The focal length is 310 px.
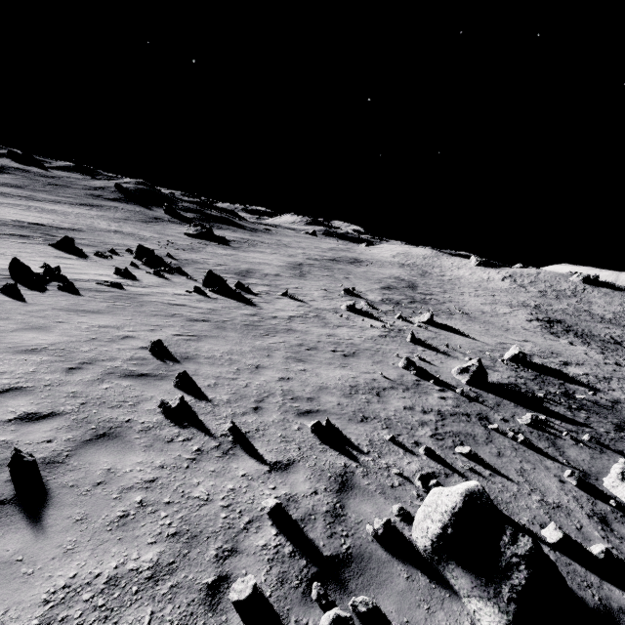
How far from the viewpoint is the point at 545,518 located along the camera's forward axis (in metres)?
6.45

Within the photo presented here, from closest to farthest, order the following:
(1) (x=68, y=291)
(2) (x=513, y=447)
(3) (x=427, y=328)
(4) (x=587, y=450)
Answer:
(2) (x=513, y=447), (4) (x=587, y=450), (1) (x=68, y=291), (3) (x=427, y=328)

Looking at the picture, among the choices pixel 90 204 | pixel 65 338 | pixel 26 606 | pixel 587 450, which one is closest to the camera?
pixel 26 606

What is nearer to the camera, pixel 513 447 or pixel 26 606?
pixel 26 606

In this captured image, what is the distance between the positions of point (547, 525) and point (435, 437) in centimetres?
284

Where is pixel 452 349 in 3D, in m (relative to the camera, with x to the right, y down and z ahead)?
(9.04, 2.36, 20.16)

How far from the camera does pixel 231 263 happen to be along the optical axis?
37500 millimetres

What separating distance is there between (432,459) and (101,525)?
21.4ft

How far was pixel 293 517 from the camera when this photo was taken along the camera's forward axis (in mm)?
4520

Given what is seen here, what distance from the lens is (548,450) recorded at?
1003 cm

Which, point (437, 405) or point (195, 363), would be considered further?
point (437, 405)

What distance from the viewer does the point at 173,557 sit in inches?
138

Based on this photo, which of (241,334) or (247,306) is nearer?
(241,334)

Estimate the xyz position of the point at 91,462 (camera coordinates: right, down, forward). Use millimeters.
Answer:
(-3169, 2147, 4477)

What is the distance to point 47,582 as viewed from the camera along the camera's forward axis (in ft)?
9.66

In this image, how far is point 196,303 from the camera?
673 inches

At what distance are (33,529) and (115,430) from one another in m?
1.98

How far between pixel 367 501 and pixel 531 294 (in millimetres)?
66885

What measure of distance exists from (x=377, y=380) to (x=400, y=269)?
64.0 metres

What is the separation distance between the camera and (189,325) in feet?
41.3

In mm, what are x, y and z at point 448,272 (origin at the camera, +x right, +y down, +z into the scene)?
(31987, -9287, 73375)

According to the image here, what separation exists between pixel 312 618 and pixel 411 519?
2529mm

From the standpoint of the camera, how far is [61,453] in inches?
176
